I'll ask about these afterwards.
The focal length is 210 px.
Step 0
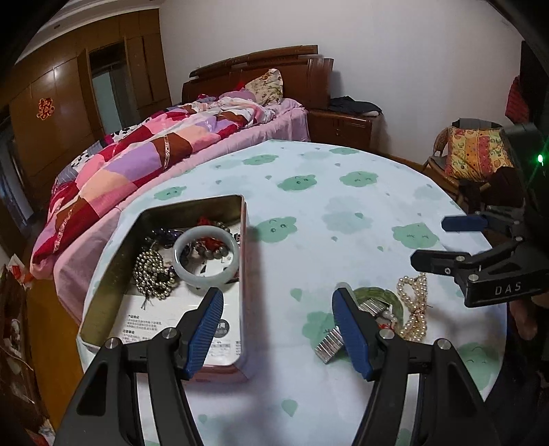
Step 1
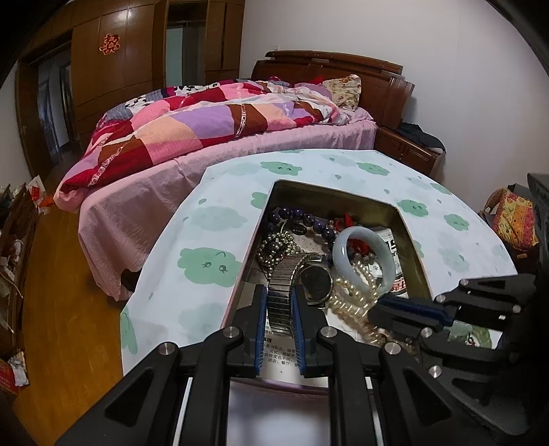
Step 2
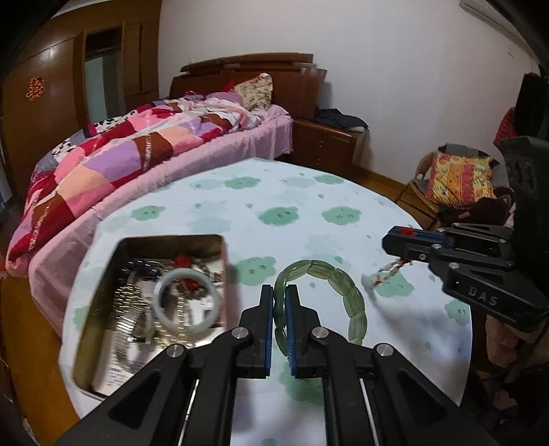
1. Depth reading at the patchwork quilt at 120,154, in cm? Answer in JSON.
{"result_cm": 64.8}
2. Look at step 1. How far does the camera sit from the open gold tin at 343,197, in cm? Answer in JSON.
{"result_cm": 22.3}
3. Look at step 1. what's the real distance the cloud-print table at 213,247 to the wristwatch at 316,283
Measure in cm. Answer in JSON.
{"result_cm": 10.2}
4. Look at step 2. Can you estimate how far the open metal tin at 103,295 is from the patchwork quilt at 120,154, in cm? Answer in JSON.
{"result_cm": 77.6}
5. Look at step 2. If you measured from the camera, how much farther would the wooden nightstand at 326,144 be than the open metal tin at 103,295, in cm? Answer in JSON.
{"result_cm": 126.7}
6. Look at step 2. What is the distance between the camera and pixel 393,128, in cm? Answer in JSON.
{"result_cm": 138.7}
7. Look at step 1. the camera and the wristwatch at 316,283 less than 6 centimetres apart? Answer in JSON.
{"result": false}
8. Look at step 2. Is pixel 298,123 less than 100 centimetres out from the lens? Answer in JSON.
{"result": false}
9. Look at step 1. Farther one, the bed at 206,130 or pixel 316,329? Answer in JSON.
{"result": "bed at 206,130"}
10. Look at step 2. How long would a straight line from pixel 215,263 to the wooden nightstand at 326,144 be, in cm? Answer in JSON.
{"result_cm": 144.9}
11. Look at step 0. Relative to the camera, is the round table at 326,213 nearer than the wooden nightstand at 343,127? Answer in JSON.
{"result": true}
